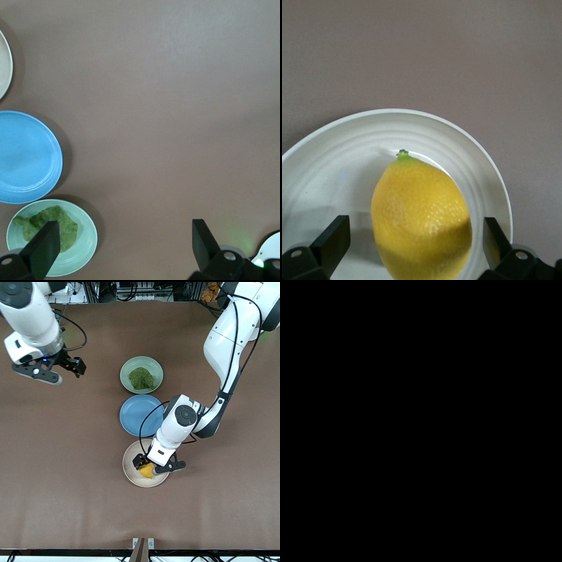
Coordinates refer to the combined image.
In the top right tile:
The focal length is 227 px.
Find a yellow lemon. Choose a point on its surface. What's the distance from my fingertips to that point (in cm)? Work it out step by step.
Where the fingertips would meet: at (416, 227), depth ≈ 16.4 cm
Yellow lemon: at (420, 215), depth ≈ 12.2 cm
Forward = object depth - fingertip depth = 12.2 - 16.4 = -4.2 cm
Right of the fingertips ≈ 0.5 cm
Down from the fingertips ≈ -2.3 cm
Straight-line distance = √(forward² + right² + down²) = √((-4.2)² + 0.5² + (-2.3)²) = 4.8 cm
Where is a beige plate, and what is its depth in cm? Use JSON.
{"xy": [318, 169], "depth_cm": 14.9}
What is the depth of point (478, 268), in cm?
19.3
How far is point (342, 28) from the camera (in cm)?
17.0
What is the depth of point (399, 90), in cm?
18.6
